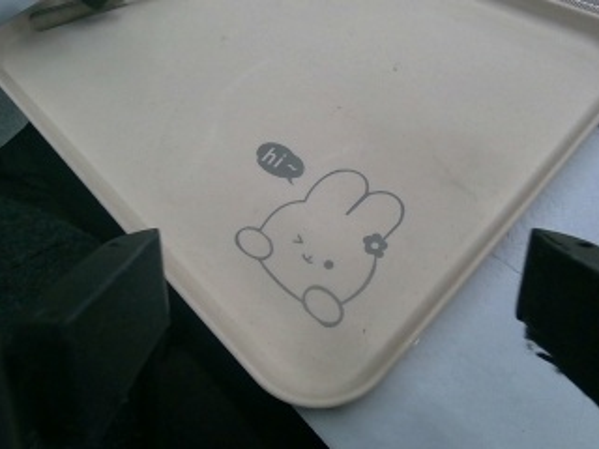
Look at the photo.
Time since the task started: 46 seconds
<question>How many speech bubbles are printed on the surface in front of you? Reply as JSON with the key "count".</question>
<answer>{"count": 1}</answer>
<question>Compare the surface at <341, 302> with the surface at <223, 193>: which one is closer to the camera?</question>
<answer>The nearer one is the surface at <341, 302>.</answer>
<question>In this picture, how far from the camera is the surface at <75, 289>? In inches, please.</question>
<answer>I'd say 2.7 in.</answer>
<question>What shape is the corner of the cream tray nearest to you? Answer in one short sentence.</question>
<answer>The corner of the tray is rounded.</answer>
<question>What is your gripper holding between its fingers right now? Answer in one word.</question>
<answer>Nothing</answer>
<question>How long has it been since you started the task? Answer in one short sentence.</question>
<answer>It has been 46 seconds since I started the task.</answer>
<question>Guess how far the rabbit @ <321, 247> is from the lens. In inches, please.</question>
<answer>The rabbit @ <321, 247> sits about 7.7 in away.</answer>
